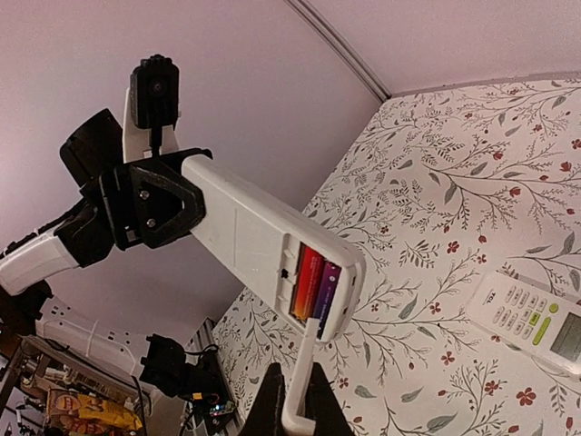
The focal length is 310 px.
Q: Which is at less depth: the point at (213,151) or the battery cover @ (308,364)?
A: The battery cover @ (308,364).
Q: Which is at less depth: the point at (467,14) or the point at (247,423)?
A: The point at (247,423).
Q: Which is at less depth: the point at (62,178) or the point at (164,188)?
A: The point at (164,188).
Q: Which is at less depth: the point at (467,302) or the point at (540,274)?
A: The point at (540,274).
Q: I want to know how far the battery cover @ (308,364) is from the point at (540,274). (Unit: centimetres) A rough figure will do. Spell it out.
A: Twenty-eight centimetres.
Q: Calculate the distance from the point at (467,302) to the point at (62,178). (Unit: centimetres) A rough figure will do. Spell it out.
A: Seventy-three centimetres.
